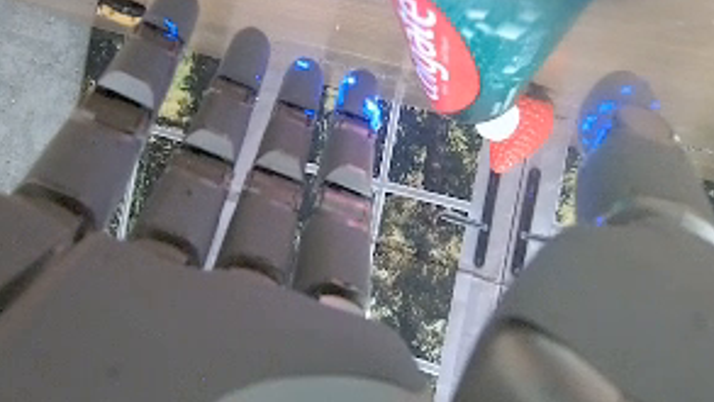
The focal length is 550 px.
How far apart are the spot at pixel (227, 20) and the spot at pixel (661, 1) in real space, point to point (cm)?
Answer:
about 29.1 cm
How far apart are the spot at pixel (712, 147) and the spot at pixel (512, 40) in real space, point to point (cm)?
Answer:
about 33.3 cm
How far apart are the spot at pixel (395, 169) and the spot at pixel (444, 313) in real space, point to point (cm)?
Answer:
about 17.9 cm
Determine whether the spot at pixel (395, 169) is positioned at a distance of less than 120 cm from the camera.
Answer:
yes
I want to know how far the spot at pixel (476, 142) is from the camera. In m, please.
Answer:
about 0.690 m
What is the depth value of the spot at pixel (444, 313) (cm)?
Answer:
about 71.0 cm
